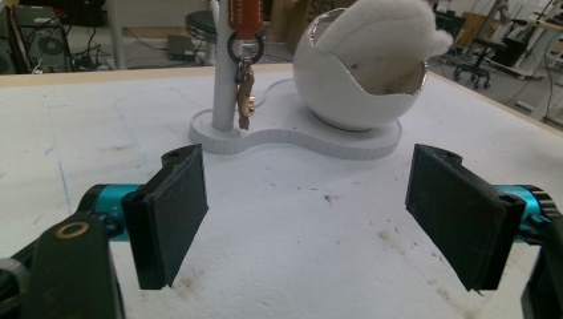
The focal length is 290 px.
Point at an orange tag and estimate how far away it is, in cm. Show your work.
Position in the image: (241, 23)
Opposite edges: (229, 19), (262, 19)
Apparent size = 262 − 229 = 33 px
True size ≈ 2.4 cm
Distance = focal length × true size ÷ apparent size = 290 × 2.4 ÷ 33 = 21.1 cm
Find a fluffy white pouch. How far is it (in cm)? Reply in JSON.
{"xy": [381, 36], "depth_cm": 24.9}
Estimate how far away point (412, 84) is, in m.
0.306
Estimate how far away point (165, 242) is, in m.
0.072
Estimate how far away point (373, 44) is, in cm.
25.8
